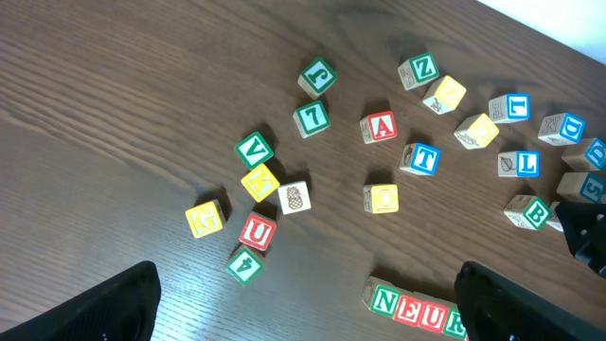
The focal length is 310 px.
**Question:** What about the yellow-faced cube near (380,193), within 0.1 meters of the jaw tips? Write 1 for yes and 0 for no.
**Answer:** 0

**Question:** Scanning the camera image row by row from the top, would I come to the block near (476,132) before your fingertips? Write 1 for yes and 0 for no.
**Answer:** 1.

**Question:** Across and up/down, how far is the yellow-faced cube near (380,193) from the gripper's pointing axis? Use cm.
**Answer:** You'd move 8.2 centimeters right and 9.8 centimeters down.

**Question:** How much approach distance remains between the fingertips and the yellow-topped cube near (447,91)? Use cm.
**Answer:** 28.4 centimeters more.

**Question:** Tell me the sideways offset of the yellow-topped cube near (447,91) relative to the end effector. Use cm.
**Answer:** 16.2 centimeters right or so.

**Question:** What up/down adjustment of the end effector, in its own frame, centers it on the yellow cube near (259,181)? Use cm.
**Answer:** Move 7.8 centimeters down.

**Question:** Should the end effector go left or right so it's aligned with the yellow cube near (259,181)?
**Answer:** The answer is left.

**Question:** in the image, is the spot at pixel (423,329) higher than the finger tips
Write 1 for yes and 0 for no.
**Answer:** 0.

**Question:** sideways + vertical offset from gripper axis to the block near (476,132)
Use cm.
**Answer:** The gripper should go 19.8 centimeters right and 4.3 centimeters down.

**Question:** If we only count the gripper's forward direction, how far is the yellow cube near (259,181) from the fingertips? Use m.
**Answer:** 0.212 meters from the fingertips.

